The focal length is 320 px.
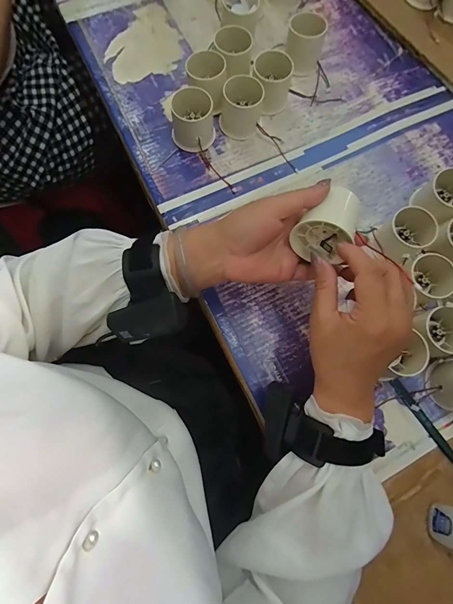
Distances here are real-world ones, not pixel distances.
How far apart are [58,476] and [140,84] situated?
1.596 ft

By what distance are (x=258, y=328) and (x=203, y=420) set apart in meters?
0.129

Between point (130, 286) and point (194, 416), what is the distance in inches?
7.02

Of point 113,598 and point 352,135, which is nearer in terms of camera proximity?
point 113,598

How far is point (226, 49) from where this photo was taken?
16.56 inches

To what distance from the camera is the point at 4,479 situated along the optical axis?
184 mm

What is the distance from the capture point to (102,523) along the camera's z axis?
0.209 meters

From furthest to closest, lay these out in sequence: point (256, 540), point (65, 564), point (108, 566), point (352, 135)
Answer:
point (352, 135), point (256, 540), point (108, 566), point (65, 564)

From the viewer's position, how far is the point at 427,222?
0.383 m

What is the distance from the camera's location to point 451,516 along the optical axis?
309 mm

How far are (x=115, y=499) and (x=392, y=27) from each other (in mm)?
702

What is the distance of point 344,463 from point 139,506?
163 millimetres

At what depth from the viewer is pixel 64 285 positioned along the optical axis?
293 millimetres

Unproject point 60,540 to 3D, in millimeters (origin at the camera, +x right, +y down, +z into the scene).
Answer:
(-95, 137, 186)

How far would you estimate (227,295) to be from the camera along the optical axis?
38.2 centimetres

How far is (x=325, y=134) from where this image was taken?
44.3 centimetres

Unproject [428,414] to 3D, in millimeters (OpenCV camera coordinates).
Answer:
(224, 125, 359)

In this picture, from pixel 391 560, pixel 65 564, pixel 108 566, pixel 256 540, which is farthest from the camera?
pixel 391 560

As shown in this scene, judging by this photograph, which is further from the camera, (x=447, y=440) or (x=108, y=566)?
(x=447, y=440)

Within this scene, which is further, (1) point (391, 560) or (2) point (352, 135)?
(2) point (352, 135)

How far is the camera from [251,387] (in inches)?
14.15

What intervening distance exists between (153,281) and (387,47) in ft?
1.684

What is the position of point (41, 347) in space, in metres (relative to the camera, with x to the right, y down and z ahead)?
(-0.184, 0.045, 0.321)
